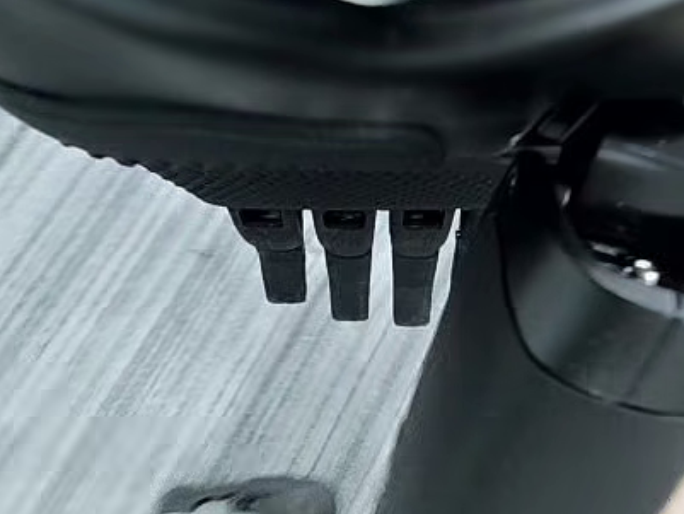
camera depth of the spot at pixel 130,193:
59.6cm
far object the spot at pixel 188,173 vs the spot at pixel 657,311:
The spot at pixel 188,173
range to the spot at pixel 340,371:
59.0cm
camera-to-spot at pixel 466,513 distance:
7.2cm
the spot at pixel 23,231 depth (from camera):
57.0cm
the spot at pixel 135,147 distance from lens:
6.9cm
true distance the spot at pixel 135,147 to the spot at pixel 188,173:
1.3cm
